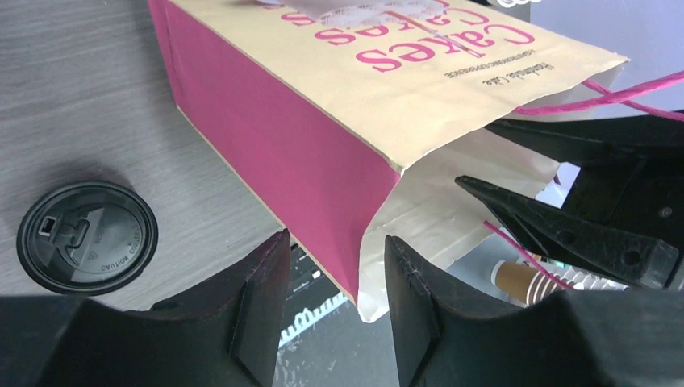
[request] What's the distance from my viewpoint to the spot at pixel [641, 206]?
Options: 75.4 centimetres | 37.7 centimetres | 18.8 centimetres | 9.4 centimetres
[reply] 18.8 centimetres
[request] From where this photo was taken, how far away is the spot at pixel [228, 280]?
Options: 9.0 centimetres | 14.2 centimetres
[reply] 9.0 centimetres
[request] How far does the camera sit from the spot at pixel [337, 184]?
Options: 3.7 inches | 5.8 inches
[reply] 5.8 inches
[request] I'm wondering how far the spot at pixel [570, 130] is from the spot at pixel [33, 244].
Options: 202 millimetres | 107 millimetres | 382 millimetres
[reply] 382 millimetres
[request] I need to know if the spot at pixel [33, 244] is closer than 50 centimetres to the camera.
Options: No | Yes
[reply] Yes
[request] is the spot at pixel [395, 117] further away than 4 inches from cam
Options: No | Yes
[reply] Yes
